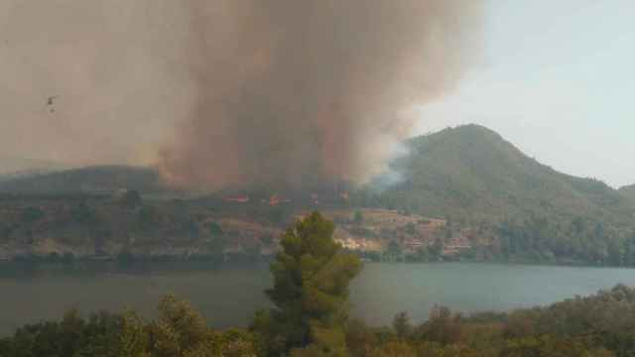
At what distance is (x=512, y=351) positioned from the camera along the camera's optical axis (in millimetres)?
19188

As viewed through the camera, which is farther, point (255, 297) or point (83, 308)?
point (255, 297)

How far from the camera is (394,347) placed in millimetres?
15500

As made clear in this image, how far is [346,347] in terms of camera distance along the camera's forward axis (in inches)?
790

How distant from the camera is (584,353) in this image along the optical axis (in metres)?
17.2

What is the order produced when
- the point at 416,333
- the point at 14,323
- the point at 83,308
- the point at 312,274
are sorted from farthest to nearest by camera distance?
1. the point at 83,308
2. the point at 14,323
3. the point at 416,333
4. the point at 312,274

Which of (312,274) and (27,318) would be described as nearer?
(312,274)

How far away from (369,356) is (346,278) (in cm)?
574

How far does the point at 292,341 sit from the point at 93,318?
839 centimetres

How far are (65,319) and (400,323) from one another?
48.9 feet

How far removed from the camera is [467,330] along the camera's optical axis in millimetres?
28562

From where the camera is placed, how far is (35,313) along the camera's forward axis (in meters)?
44.9

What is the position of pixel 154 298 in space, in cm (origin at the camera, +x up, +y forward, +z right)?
(-1114, 5572, -1508)

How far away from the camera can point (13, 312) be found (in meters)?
45.8

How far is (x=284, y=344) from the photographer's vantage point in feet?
65.2

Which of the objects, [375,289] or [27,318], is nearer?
[27,318]

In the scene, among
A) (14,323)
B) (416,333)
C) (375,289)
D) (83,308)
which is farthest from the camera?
(375,289)

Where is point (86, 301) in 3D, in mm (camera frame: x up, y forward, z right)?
(-10727, 52375, -20032)

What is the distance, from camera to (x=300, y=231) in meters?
21.5

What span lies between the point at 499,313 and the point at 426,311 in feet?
24.7

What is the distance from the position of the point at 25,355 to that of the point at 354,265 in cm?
1086

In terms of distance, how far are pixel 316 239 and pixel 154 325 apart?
40.5 feet

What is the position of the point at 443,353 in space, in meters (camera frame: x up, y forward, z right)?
(-4.61, 15.88, 3.30)
